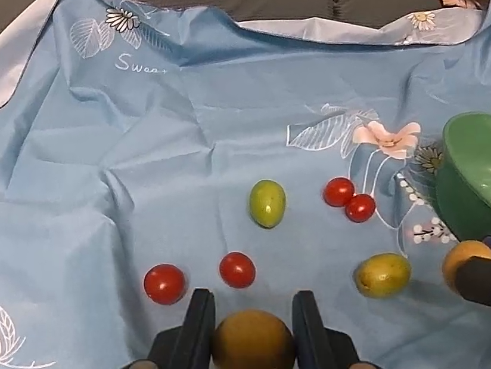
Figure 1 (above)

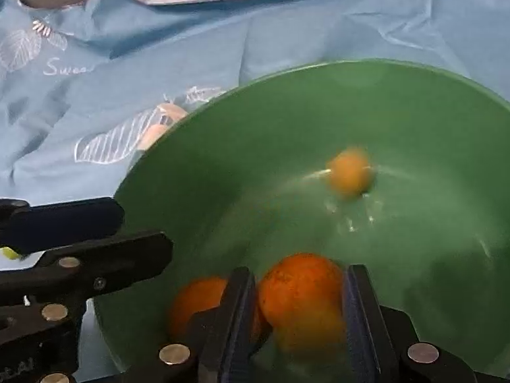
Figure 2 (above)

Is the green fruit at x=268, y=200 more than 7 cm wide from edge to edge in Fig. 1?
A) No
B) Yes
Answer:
A
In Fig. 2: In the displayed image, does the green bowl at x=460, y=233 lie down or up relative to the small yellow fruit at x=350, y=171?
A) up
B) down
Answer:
B
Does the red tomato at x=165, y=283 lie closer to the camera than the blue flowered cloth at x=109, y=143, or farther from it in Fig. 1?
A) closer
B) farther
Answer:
A
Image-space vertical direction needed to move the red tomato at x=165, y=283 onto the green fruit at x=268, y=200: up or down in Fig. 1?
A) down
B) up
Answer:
B
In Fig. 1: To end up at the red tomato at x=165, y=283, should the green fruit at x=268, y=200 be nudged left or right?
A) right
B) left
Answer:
B
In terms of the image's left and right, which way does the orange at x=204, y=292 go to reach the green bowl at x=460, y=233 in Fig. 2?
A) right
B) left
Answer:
A
